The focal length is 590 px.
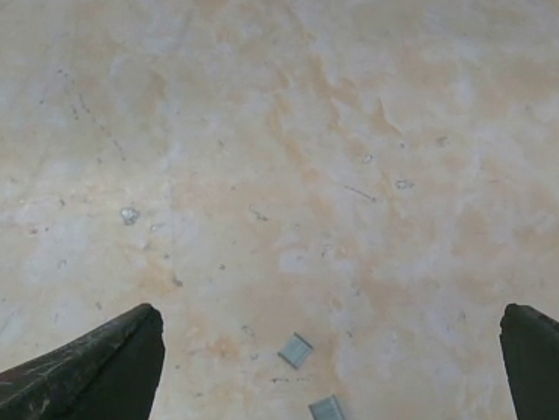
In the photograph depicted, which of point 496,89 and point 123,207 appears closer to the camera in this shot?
point 123,207

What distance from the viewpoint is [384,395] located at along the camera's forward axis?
0.28 meters

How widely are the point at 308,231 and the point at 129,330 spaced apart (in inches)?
7.41

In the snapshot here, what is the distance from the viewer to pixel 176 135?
1.089 feet

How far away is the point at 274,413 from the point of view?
27.3 cm

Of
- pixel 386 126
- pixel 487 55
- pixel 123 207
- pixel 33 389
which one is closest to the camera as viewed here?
pixel 33 389

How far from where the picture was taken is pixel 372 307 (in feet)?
0.97

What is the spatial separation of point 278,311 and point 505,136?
0.557 feet

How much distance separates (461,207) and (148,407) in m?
0.23

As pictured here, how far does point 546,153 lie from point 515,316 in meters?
0.23

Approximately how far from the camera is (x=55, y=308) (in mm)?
291

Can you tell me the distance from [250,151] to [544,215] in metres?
0.17

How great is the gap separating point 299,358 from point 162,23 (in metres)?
0.21

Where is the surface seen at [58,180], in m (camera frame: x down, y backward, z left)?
(-0.015, -0.318, 0.112)

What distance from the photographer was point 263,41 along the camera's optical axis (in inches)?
14.21

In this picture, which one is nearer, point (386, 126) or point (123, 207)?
point (123, 207)

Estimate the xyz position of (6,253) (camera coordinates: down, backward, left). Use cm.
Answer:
(2.1, -30.1, 13.1)

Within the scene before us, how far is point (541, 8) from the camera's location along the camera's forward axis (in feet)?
1.25

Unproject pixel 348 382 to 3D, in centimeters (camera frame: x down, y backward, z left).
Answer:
(8.3, -27.9, -3.3)

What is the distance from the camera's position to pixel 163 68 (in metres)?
0.35

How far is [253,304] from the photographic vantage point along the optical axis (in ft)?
0.96

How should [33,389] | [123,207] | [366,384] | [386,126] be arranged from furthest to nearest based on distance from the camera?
1. [386,126]
2. [123,207]
3. [366,384]
4. [33,389]

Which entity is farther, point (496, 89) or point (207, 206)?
point (496, 89)
